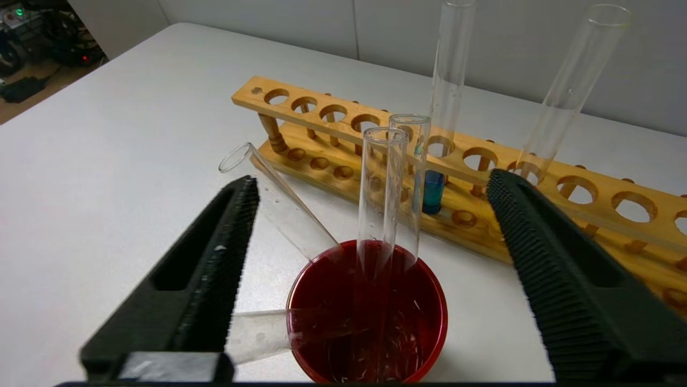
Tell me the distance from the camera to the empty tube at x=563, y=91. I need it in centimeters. 16.5 cm
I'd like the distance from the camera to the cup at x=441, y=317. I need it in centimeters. 16.9 cm
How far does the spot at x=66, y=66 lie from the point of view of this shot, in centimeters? 223.3 cm
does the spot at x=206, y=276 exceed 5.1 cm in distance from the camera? yes
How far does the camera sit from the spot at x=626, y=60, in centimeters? 32.3 cm
